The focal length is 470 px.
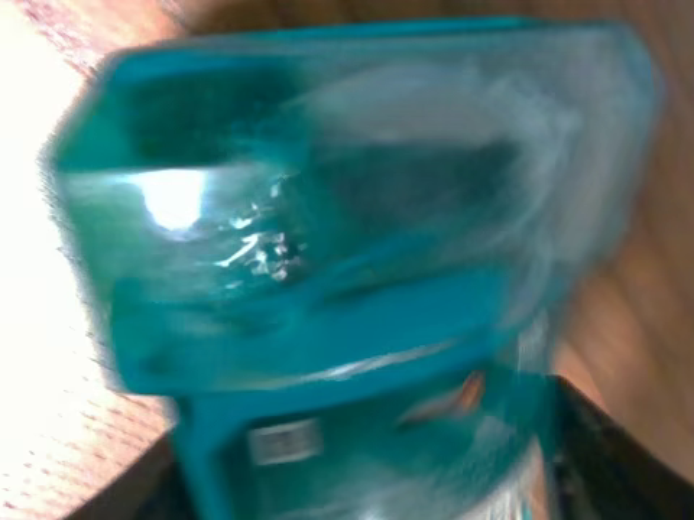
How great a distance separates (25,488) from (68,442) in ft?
0.046

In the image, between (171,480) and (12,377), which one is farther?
(12,377)

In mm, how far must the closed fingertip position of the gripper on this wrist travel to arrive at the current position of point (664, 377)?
92

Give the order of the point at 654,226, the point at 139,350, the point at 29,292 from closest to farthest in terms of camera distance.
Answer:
the point at 139,350, the point at 29,292, the point at 654,226

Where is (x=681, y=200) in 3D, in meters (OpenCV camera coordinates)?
(0.074, -0.013, 0.100)

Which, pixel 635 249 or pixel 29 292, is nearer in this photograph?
pixel 29 292

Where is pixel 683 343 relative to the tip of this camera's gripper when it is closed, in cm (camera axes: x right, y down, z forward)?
(8.8, -1.2, 2.8)

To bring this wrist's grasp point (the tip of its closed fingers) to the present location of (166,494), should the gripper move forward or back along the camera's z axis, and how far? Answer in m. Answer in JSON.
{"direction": "back", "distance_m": 0.036}

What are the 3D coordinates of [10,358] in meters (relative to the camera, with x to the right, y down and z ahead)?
(-0.059, 0.017, 0.084)

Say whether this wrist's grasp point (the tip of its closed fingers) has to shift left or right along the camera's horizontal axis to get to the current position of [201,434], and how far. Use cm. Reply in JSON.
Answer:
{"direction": "left", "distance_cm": 2.2}

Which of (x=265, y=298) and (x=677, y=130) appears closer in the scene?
(x=265, y=298)

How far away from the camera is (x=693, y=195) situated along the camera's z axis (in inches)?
3.94

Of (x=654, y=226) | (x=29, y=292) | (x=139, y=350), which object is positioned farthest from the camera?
(x=654, y=226)

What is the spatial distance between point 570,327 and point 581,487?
57mm

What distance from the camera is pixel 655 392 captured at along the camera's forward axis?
0.130 meters

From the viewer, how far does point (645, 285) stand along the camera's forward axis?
10.9 centimetres

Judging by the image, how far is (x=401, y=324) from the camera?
63mm

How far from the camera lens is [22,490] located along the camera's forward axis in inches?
3.79

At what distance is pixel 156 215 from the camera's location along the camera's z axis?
6.1 cm

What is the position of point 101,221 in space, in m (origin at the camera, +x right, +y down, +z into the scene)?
(-0.031, -0.005, 0.060)

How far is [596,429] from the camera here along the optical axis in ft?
0.203

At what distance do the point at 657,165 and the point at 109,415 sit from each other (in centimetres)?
12.2

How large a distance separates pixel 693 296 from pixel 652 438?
5.3 centimetres

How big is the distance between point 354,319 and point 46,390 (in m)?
0.064

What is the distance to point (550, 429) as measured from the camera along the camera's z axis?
7.1cm

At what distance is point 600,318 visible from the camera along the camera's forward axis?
0.111 m
